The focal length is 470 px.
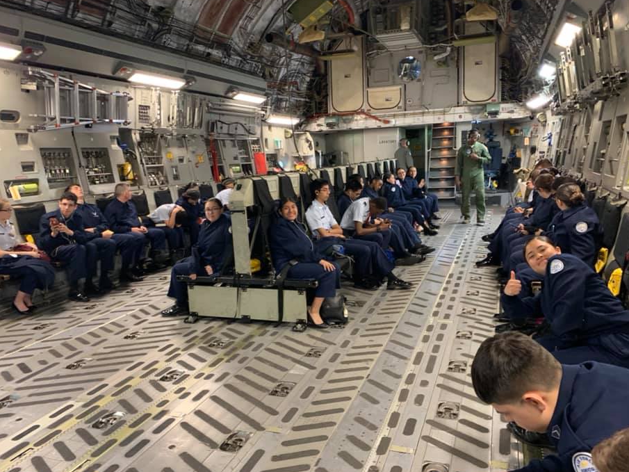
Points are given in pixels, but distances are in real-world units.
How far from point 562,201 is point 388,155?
33.3ft

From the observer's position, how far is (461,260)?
25.3 ft

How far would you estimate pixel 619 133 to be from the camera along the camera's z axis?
6020 millimetres

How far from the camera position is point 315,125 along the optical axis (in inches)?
594

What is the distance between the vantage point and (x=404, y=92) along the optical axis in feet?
48.6

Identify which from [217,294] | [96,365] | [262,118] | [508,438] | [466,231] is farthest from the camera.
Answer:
[262,118]

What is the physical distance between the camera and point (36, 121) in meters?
7.09

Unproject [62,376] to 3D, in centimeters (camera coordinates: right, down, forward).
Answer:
(-222, 124, 408)

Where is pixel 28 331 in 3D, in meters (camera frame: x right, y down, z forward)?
(-3.22, 1.08, 5.21)

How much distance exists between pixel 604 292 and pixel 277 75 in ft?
39.1

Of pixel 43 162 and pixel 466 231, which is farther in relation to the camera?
pixel 466 231

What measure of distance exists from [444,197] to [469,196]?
3770 millimetres

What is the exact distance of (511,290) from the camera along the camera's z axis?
346 cm

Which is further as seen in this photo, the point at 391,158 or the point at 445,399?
the point at 391,158

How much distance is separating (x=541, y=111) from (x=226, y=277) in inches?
454

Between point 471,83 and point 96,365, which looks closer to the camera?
point 96,365

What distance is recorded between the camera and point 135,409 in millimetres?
3459

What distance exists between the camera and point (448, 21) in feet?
45.3

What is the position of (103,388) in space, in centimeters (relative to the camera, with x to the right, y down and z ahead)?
(-173, 126, 380)

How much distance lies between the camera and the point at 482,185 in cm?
1078

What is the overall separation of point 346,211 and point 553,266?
4519mm

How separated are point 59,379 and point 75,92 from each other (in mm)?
4998

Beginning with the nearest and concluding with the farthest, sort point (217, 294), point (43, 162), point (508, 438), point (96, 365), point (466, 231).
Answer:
point (508, 438), point (96, 365), point (217, 294), point (43, 162), point (466, 231)
